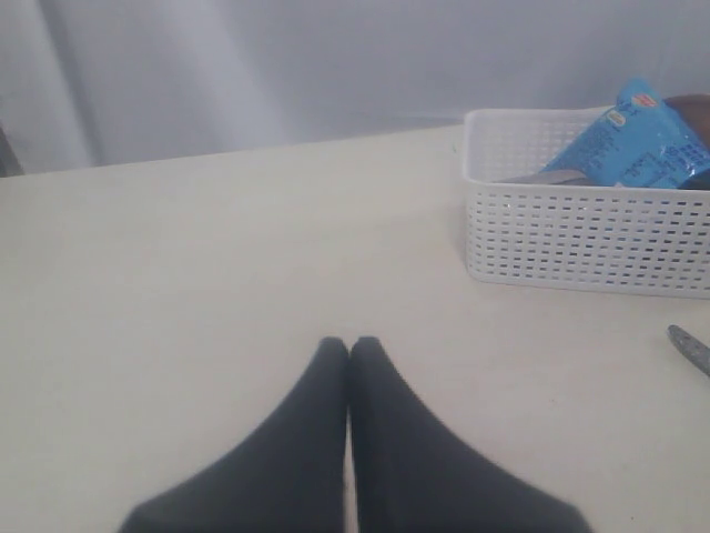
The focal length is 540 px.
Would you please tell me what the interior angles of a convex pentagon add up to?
The interior angles of a convex pentagon add up to 540 degrees.

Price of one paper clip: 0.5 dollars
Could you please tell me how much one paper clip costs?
0.5 dollars

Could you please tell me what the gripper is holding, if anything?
Nothing; it appears empty.

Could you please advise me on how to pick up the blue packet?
Grasp it gently by an edge and lift it slowly so that it doesn't get crushed or torn.

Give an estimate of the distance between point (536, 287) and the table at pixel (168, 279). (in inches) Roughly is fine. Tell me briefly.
Straight line: 12 in.

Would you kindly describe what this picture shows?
Dark gripper fingers point over a mostly bare, pale tabletop, with a white perforated basket holding a blue packet and other items at the upper right and part of a grey object near the right edge.

